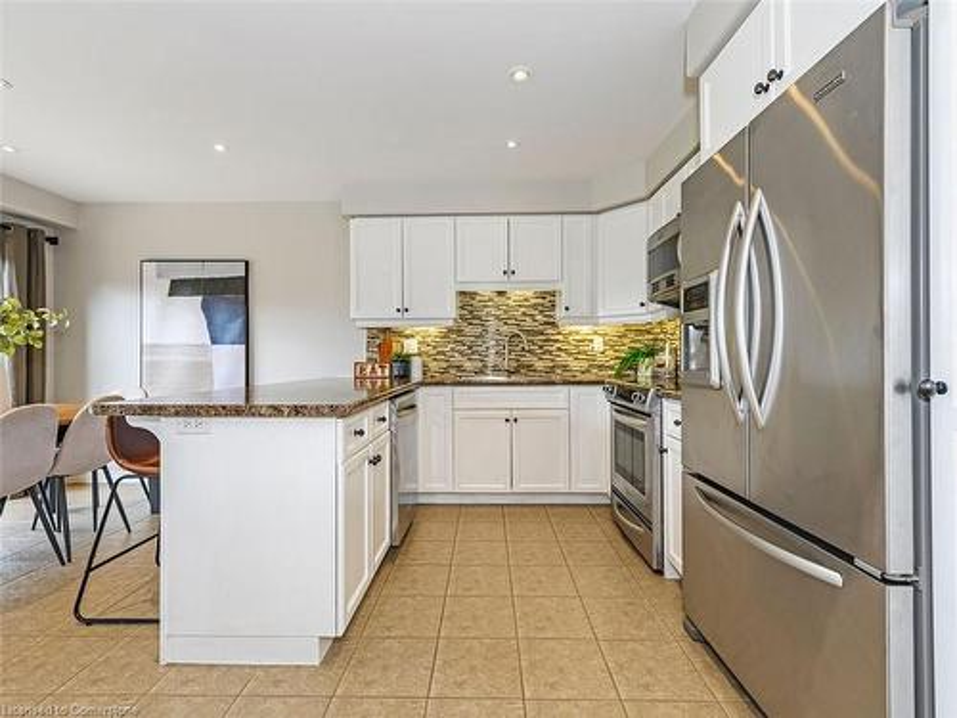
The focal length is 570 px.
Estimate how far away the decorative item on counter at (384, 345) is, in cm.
457.4
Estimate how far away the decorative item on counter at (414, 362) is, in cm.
460.4
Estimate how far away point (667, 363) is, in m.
4.01
